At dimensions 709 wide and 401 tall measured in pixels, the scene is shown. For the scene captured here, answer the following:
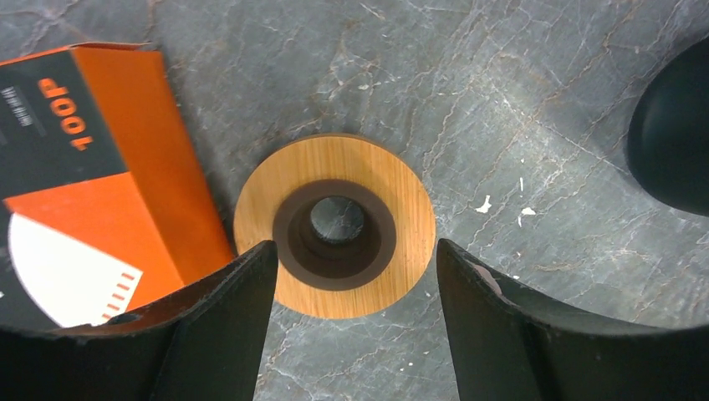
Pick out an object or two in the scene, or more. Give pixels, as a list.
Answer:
- round bamboo ring (334,225)

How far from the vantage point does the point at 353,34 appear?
0.555 ft

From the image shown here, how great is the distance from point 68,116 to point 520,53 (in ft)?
0.623

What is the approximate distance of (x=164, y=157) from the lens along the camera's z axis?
0.501 feet

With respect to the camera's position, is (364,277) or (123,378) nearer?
(123,378)

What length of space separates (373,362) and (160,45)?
220 millimetres

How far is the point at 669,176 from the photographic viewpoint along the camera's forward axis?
0.183 meters

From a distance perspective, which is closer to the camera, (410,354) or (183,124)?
(183,124)

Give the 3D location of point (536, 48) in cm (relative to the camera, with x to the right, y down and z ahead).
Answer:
(8.4, -7.3, 17.2)

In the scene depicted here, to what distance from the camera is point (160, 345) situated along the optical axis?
6.2 cm

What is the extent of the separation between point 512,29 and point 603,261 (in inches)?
5.68

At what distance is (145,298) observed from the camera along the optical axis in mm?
158

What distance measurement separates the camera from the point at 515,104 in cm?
18.1

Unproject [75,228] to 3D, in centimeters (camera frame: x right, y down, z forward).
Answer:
(-11.4, 1.1, 14.3)

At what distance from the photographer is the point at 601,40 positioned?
17.0 centimetres

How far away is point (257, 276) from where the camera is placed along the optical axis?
0.119m

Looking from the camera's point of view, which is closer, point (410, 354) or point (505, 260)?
point (505, 260)
